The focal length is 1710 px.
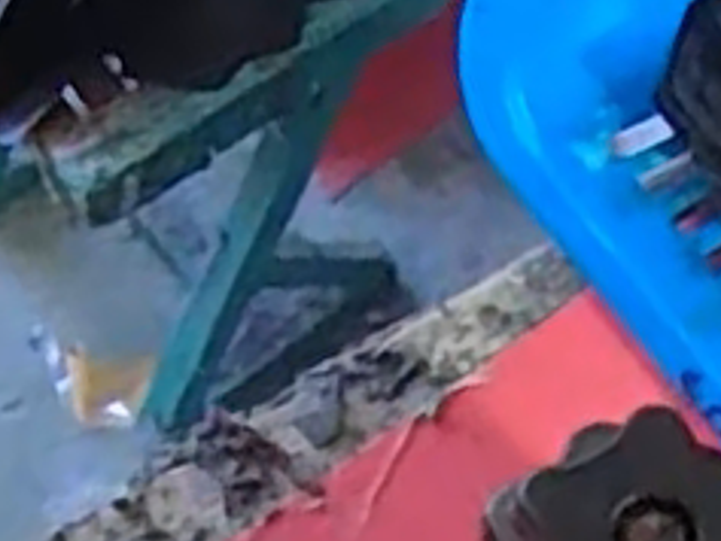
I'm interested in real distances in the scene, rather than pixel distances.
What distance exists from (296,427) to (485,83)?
0.14 metres

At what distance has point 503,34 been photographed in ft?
1.92

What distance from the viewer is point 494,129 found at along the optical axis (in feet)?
1.94

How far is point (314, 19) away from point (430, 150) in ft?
1.73

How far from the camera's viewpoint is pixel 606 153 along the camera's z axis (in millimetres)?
595

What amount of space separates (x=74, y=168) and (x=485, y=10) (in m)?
0.35

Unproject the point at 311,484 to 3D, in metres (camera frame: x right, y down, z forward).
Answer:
(-0.017, 0.073, 0.582)

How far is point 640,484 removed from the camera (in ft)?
0.79

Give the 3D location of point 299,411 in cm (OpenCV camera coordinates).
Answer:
(-2.1, 4.9, 59.6)

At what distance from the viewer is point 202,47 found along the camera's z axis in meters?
0.93

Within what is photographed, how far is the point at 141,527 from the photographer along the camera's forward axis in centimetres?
57.7

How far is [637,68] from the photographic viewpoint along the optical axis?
0.62 metres

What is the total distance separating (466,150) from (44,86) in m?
0.60

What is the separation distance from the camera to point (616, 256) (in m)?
0.59

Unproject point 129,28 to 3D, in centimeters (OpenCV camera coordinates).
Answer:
(-12.3, -12.9, 90.6)

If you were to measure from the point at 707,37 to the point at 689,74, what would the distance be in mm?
14

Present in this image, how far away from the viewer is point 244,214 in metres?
1.13
